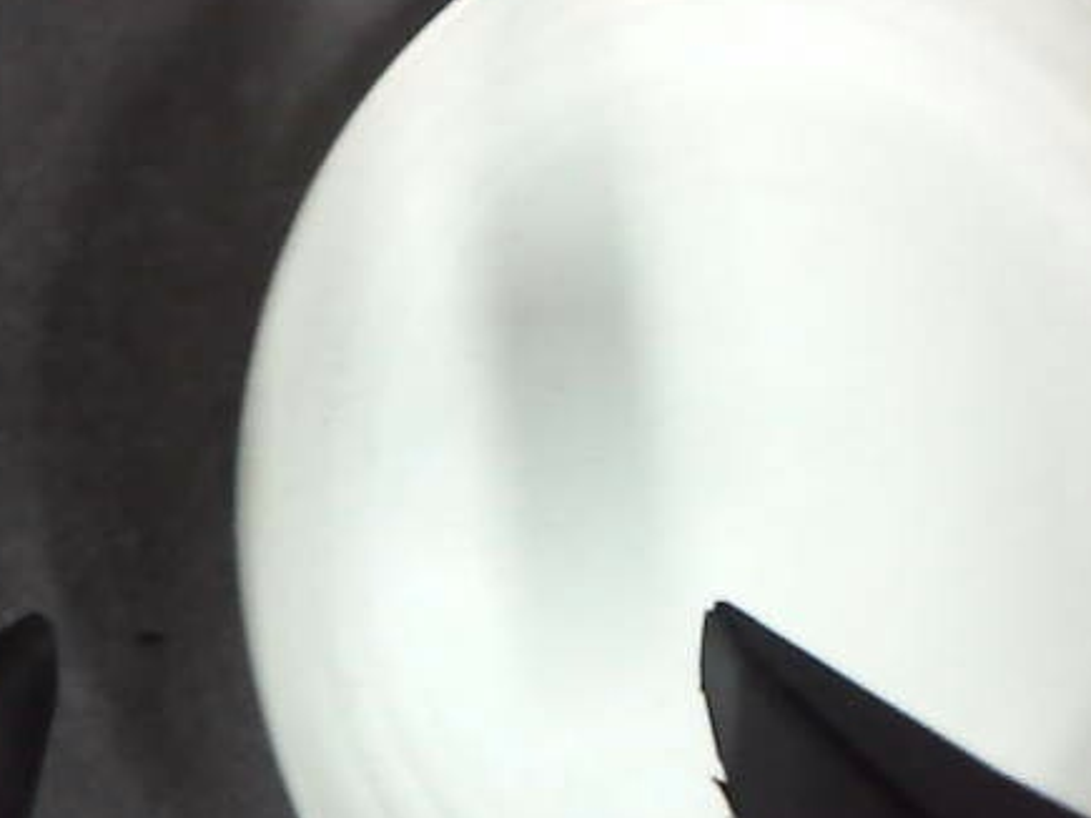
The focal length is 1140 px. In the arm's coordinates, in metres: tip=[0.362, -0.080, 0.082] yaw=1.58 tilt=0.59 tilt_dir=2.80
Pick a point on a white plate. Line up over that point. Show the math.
White plate: pixel (728, 264)
Spot straight below the gripper: (325, 628)
Error right in the picture ≈ 0.074 m
Error up in the picture ≈ 0.061 m
Picture right, in the arm's axes = (cos(yaw), sin(yaw)) = (cos(1.58), sin(1.58)) = (-0.009, 1.000)
Picture up, in the arm's axes = (-sin(yaw), cos(yaw)) = (-1.000, -0.009)
Move = error right × picture right + error up × picture up = 0.074 × (-0.009, 1.000) + 0.061 × (-1.000, -0.009) = (-0.062, 0.073) m
Target = tip + move = (0.362, -0.080) + (-0.062, 0.073) = (0.300, -0.007) m
Distance to move = √((-0.062)² + 0.073²) = 0.096 m
Lined up already (within 0.02 m)? 0.096 ≥ 0.02, so no
